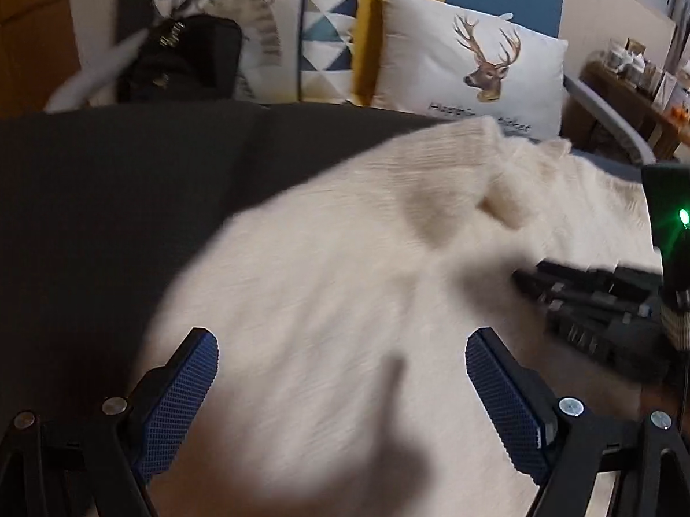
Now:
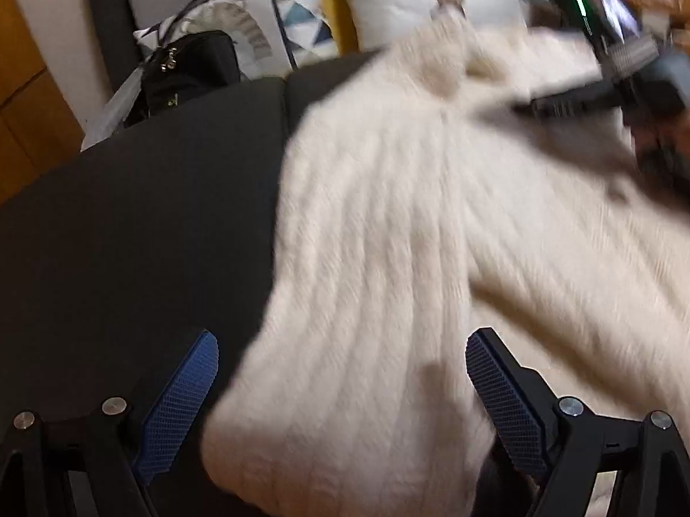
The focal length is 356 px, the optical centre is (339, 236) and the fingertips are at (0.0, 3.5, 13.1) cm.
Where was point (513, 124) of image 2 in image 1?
[505, 314]
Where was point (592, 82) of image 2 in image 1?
[632, 301]
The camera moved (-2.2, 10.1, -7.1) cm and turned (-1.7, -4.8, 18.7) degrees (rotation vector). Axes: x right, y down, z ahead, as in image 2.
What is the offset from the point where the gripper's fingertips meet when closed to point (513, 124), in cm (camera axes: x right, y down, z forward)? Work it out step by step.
In image 1: (505, 314)
Lens distortion: too large to triangulate
Depth ≈ 26.2 cm
Right of the camera ≈ 14.6 cm
Down from the camera ≈ -9.3 cm
From the fingertips = (right, down, depth) − fingertips = (14.6, -9.3, 26.2) − (0.0, 3.5, 13.1) = (14.6, -12.8, 13.1) cm
Would the fingertips close on that exact spot? no
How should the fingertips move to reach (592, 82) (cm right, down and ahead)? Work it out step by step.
In image 1: (632, 301)
Lens distortion: too large to triangulate
Depth ≈ 18.8 cm
Right of the camera ≈ 18.1 cm
Down from the camera ≈ -11.0 cm
From the fingertips = (right, down, depth) − fingertips = (18.1, -11.0, 18.8) − (0.0, 3.5, 13.1) = (18.1, -14.5, 5.7) cm
Would the fingertips close on that exact spot? no
